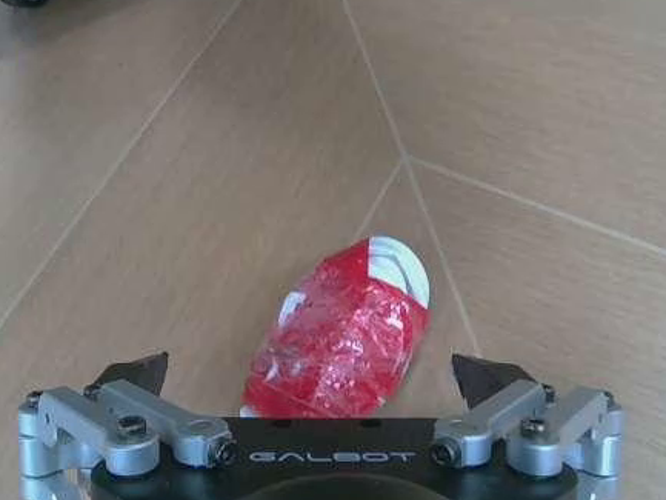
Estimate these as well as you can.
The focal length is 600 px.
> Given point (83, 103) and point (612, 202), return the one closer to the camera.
Point (612, 202)
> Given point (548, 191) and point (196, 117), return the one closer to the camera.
Point (548, 191)
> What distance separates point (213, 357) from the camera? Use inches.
10.4 inches
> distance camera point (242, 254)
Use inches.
11.1 inches
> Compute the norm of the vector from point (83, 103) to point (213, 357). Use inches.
7.3 inches
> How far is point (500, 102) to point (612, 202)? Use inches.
2.7 inches
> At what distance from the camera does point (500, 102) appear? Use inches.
11.3 inches
